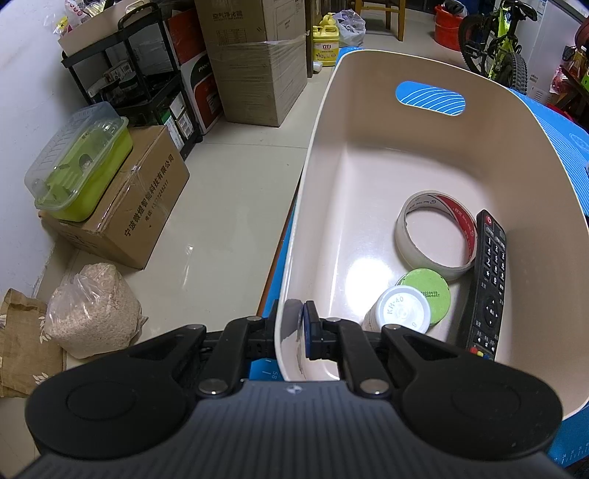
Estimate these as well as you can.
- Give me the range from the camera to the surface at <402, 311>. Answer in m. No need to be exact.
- about 0.15 m
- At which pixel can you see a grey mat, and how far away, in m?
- not found
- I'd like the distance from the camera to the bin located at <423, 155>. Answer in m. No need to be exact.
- about 0.29 m
